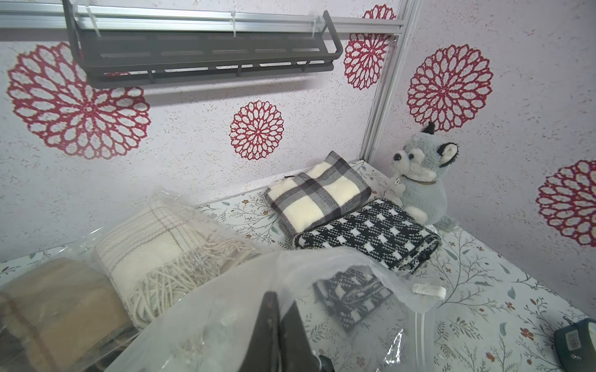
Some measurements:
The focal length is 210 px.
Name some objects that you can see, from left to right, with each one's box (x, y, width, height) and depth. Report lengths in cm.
1. gray metal rack: [0, 0, 423, 162]; 71.7 cm
2. brown scarf: [0, 258, 137, 114]; 30.1 cm
3. gray metal rack: [63, 0, 280, 88]; 32.4 cm
4. cream fringed scarf: [96, 202, 163, 127]; 37.7 cm
5. gray plush dog: [392, 122, 66, 110]; 45.0 cm

